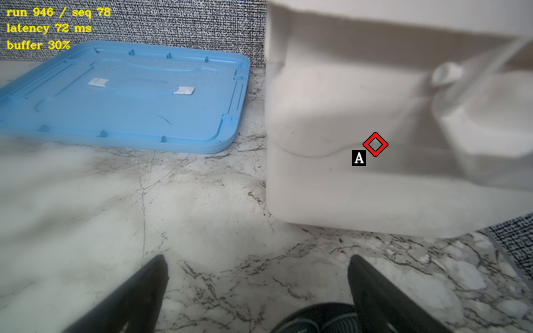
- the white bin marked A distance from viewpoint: 0.084 m
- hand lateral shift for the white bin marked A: right 0.054 m
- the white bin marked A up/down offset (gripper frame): up 0.055 m
